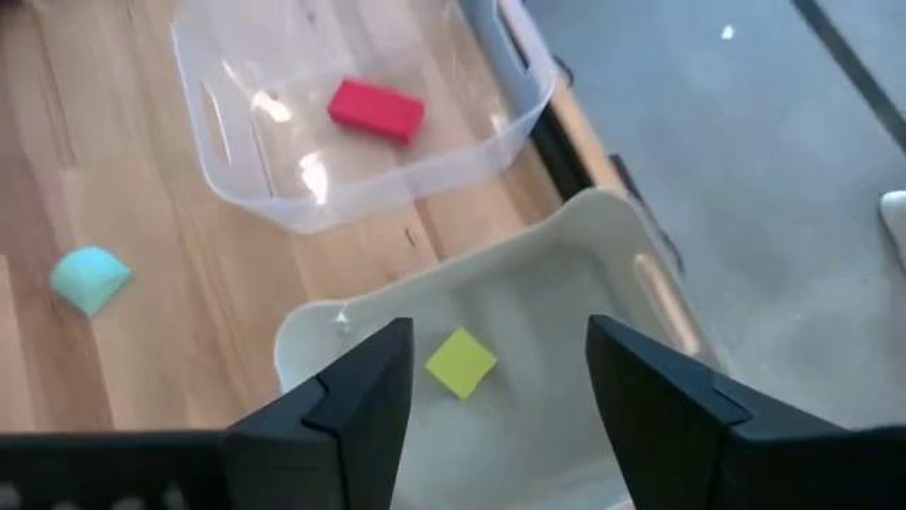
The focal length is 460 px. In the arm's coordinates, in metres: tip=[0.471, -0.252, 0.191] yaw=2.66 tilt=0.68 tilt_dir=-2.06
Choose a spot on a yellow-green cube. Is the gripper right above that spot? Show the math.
Yellow-green cube: pixel (460, 363)
Spot straight below the gripper: (478, 378)
Gap right in the image ≈ -0.010 m
Gap up in the image ≈ 0.008 m
Image right, in the arm's axes = (cos(yaw), sin(yaw)) = (cos(2.66), sin(2.66)) = (-0.886, 0.463)
Image up, in the arm's axes = (-sin(yaw), cos(yaw)) = (-0.463, -0.886)
Move = gap right × image right + gap up × image up = -0.010 × (-0.886, 0.463) + 0.008 × (-0.463, -0.886) = (0.005, -0.012) m
Goal = tip + move = (0.471, -0.252) + (0.005, -0.012) = (0.476, -0.264) m
Distance to move = √(0.005² + (-0.012)²) = 0.013 m
Lined up (within 0.02 m)? 0.013 < 0.02, so yes
